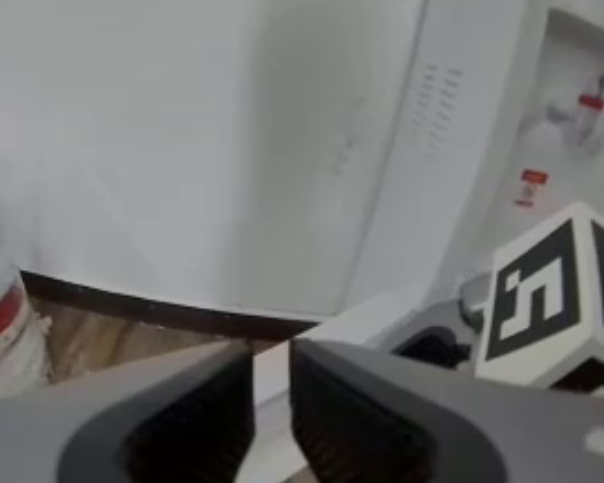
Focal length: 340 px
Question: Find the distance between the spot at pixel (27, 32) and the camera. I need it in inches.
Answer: 15.9

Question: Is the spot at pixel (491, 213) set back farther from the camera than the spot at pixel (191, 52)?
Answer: No

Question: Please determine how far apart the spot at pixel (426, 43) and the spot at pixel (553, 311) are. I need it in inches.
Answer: 18.3

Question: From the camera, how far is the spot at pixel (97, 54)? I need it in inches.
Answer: 17.5

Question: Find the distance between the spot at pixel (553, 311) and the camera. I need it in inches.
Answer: 4.6

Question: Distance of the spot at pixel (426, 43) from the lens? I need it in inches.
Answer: 17.3

